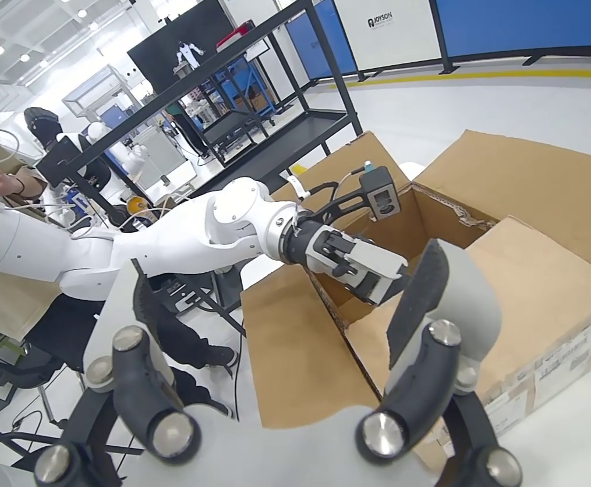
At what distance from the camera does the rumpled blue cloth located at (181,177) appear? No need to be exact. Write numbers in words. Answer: Not in frame
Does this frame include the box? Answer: Yes
